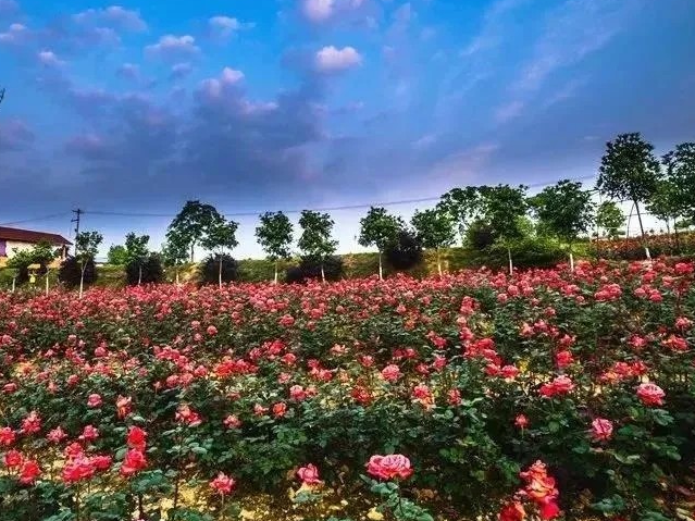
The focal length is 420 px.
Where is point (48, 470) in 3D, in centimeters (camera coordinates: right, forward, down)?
(-325, 433, 227)

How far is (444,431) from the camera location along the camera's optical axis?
12.0 feet

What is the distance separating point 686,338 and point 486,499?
356cm

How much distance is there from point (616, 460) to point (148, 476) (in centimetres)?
319

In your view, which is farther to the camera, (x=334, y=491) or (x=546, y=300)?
(x=546, y=300)

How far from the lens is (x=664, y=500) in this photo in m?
3.45

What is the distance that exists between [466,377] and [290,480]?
1985 millimetres

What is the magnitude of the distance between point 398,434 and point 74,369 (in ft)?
15.7

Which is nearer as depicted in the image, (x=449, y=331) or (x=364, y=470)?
(x=364, y=470)

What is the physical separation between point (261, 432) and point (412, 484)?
1537 millimetres

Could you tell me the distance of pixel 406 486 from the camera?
3.92 metres

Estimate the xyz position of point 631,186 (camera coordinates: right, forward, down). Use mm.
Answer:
(17316, 28420, -4752)

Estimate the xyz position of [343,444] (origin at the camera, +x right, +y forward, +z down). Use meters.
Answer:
(-0.08, 3.94, 1.64)

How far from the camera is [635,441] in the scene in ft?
11.1

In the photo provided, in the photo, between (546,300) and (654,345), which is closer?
(654,345)

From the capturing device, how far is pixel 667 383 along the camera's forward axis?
424cm

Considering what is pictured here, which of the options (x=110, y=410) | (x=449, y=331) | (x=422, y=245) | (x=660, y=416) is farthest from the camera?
(x=422, y=245)

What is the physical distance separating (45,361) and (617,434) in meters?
8.78

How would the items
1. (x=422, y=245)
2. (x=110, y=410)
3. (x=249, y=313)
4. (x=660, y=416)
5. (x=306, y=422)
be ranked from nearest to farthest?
(x=660, y=416) → (x=306, y=422) → (x=110, y=410) → (x=249, y=313) → (x=422, y=245)

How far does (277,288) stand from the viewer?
43.7 ft

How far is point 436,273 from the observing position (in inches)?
1118

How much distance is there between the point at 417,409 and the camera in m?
3.85

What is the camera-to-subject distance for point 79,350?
781 centimetres
